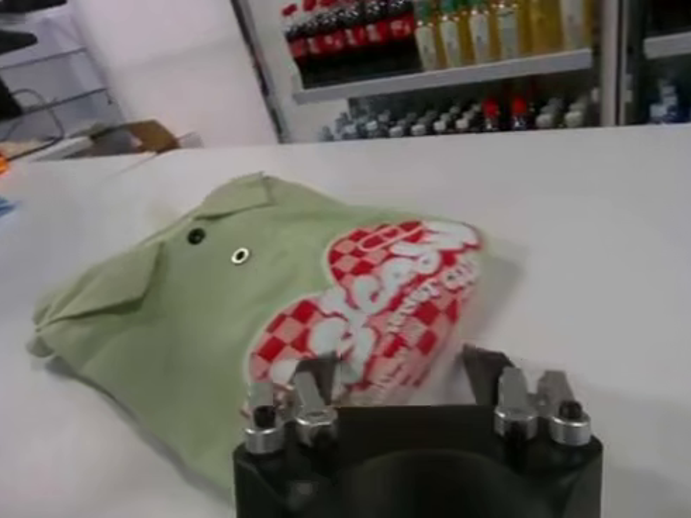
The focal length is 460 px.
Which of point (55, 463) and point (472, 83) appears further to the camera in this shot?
point (472, 83)

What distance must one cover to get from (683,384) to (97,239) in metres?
0.552

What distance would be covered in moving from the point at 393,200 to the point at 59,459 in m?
0.289

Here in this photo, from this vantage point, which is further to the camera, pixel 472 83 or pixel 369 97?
pixel 369 97

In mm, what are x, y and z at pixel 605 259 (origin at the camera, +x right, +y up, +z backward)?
(151, 0, -253)

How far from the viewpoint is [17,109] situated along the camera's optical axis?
149.2cm

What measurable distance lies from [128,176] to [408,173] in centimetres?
51.0

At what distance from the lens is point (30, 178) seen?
0.991 metres

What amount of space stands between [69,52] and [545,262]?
3.304 metres

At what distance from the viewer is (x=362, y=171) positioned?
0.490 meters

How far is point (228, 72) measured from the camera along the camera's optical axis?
2.355 metres

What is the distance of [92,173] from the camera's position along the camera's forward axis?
86.2cm

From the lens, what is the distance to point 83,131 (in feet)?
9.767

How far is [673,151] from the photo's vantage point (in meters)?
0.336

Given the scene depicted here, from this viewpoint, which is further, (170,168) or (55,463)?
(170,168)

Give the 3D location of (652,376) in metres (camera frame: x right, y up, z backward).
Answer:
(0.128, -0.049, -0.180)

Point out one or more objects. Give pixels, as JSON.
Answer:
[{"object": "shirt", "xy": [204, 304]}]

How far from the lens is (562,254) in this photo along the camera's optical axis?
270 mm
